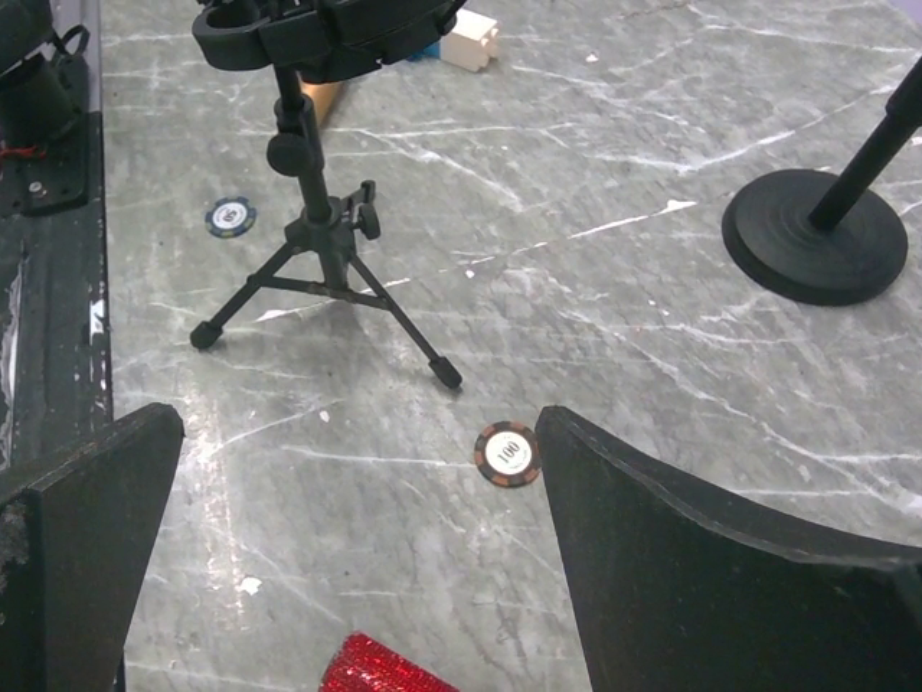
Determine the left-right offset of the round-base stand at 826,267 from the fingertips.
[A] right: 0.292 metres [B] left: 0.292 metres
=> [A]
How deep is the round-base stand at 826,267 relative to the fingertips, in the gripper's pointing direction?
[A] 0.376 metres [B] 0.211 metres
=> [B]
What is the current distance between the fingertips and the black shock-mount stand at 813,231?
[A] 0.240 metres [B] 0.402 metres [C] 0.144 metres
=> [B]
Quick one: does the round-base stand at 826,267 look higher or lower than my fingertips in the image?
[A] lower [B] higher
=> [B]
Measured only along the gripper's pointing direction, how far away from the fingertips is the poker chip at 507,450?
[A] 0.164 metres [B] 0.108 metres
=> [B]
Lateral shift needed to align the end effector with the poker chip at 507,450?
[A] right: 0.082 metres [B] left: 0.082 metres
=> [A]
